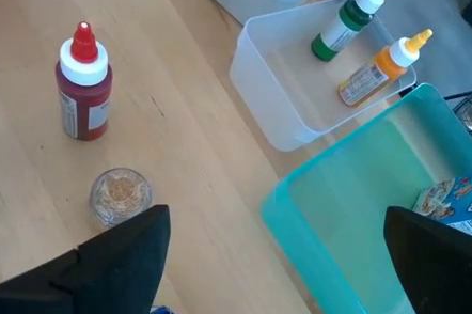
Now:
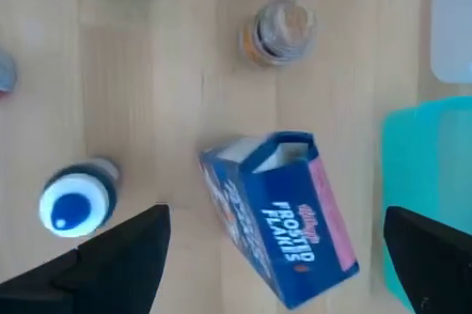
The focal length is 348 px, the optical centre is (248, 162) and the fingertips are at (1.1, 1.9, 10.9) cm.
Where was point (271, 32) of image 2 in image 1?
[107, 212]
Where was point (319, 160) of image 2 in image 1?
out of view
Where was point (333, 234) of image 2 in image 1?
out of view
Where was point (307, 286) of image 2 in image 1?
out of view
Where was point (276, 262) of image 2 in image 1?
out of view
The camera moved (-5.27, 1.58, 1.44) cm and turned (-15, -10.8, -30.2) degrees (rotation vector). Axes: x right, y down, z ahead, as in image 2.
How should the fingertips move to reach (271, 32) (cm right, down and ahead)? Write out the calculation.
Same point in image 1: (107, 212)
Lens distortion: small
Corrected for the turn = (107, 212) rotated by (15, 10.8, 30.2) degrees = (192, 65)
Disparity in x = 192 - 271 = -79 px
Pixels from centre = 192 - 248 = -56 px
Depth = (focal length × move right - pixels from centre × move ahead) / disparity = (348 × (-5.27) - (-56) × 1.44) / (-79) = (-1833.96 - (-80.64)) / (-79) = -1753.32 / (-79) = 22.2 cm
Right of the camera = (x - centre x) × depth / focal length = (271 - 248) × 22.2 / 348 = 1.5 cm
Down from the camera = (y - centre y) × depth / focal length = (32 - 162) × 22.2 / 348 = -8.3 cm
From the fingertips = (right, down, depth) - fingertips = (1.5, -8.3, 22.2) - (1.1, 1.9, 10.9) = (0.4, -10.2, 11.3) cm
Is that point where the fingertips would close? no
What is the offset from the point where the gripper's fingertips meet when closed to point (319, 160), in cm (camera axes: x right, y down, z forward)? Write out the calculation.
Same point in image 1: out of view, so can't triangulate
Estimated depth ≈ 15.7 cm
Right of the camera = (x - centre x) × depth / focal length = (319 - 248) × 15.7 / 348 = 3.2 cm
Down from the camera = (y - centre y) × depth / focal length = (160 - 162) × 15.7 / 348 = -0.1 cm
From the fingertips = (right, down, depth) - fingertips = (3.2, -0.1, 15.7) - (1.1, 1.9, 10.9) = (2.1, -2.0, 4.8) cm
Is that point where the fingertips would close? no
